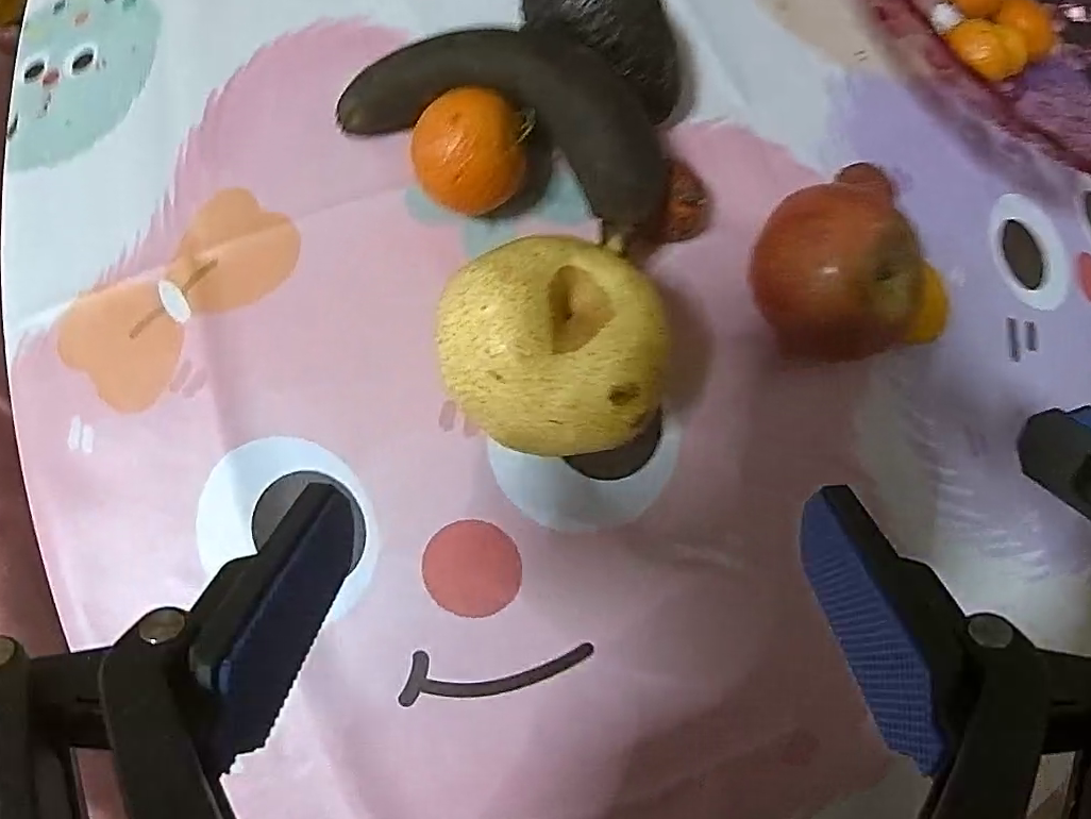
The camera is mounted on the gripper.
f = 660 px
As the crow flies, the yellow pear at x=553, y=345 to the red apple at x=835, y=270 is 0.097 m.
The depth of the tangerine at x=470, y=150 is 0.211 m.
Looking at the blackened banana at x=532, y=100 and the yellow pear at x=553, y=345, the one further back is the blackened banana.
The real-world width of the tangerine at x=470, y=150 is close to 0.044 m.
